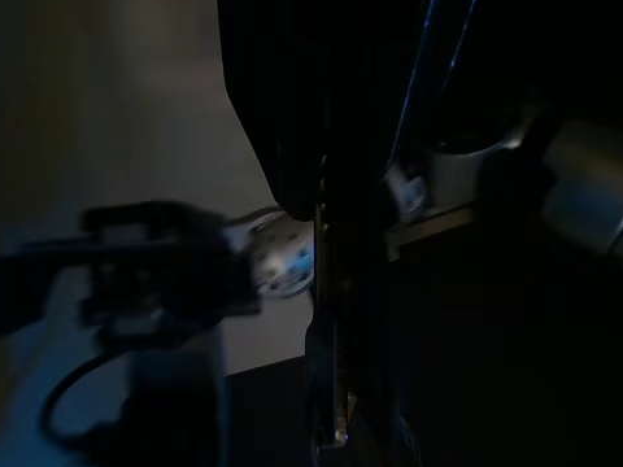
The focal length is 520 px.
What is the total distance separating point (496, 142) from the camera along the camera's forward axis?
34.5 cm

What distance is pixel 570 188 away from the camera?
0.31m

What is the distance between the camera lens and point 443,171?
1.183ft

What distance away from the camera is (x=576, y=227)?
0.32m

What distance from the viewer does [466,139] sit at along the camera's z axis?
1.144 feet

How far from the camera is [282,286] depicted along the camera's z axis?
338 millimetres

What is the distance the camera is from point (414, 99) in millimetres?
71

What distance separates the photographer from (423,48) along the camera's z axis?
2.56 inches
